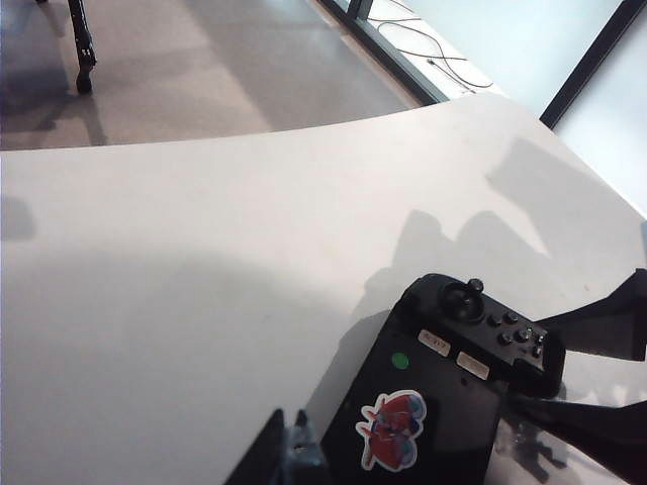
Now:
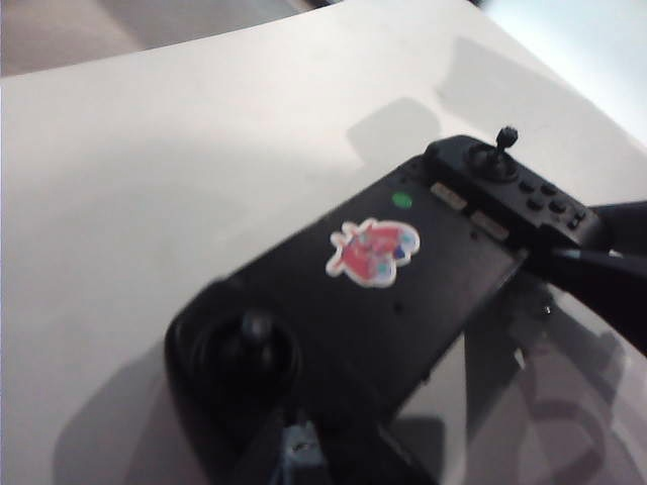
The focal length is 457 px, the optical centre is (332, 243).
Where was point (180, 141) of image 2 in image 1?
[298, 191]
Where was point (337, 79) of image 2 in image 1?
[410, 161]
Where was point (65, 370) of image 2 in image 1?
[219, 306]
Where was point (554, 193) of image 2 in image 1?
moved
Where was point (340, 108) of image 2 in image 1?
[409, 181]
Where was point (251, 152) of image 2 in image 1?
[342, 202]
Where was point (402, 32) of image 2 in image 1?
[469, 132]
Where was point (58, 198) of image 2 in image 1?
[225, 214]
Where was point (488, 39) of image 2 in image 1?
[543, 142]
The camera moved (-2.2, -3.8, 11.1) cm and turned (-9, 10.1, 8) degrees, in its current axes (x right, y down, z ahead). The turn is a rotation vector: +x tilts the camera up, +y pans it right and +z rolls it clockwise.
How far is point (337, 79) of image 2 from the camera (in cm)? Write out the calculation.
Match in image 1: (410, 161)
Lens distortion: small
Without the rotation = (410, 161) rotated by (9, -10.1, -8) degrees = (313, 81)
Shift in x = 313 − 337 = -24 px
Pixels from centre = 313 − 332 = -19 px
Depth = (focal length × move right − pixels from centre × move ahead) / shift = (457 × (-2.2) − (-19) × 11.1) / (-24) = (-1005.4 − (-210.9)) / (-24) = -794.5 / (-24) = 33.1 cm
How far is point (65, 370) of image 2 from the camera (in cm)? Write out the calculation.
Match in image 1: (219, 306)
Lens distortion: small
Without the rotation = (219, 306) rotated by (9, -10.1, -8) degrees = (136, 257)
Shift in y = 257 − 370 = -113 px
Pixels from centre = 257 − 243 = 14 px
Depth = (focal length × move down − pixels from centre × move ahead) / shift = (457 × (-3.8) − 14 × 11.1) / (-113) = (-1736.6 − 155.4) / (-113) = -1892 / (-113) = 16.7 cm
